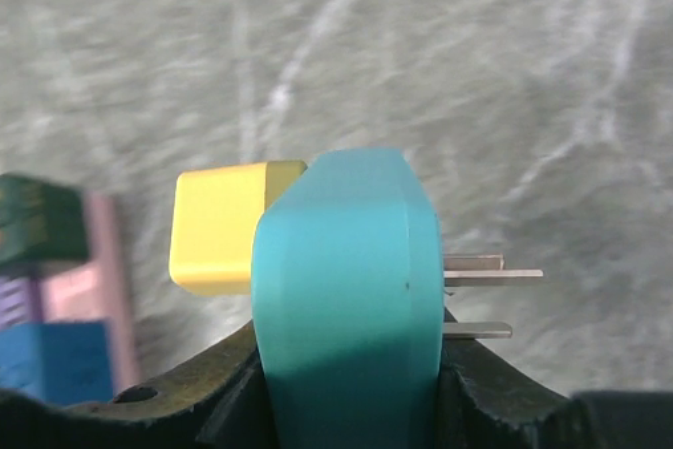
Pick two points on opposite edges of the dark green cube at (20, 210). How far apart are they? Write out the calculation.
Physical size ≈ 6.1 cm
Edges: (20, 174), (22, 271)
Apparent size = √((22 - 20)² + (271 - 174)²) = 97 px
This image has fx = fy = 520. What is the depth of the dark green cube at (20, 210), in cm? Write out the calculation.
Depth = focal length · physical size / apparent size = 520 · 6.1 / 97 = 32.7 cm
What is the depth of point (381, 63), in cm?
35.1
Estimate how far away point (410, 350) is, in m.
0.087
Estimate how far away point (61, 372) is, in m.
0.305
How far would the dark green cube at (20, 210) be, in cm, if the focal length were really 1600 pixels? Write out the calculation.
Depth = focal length · physical size / apparent size = 1600 · 6.1 / 97 = 100.6 cm
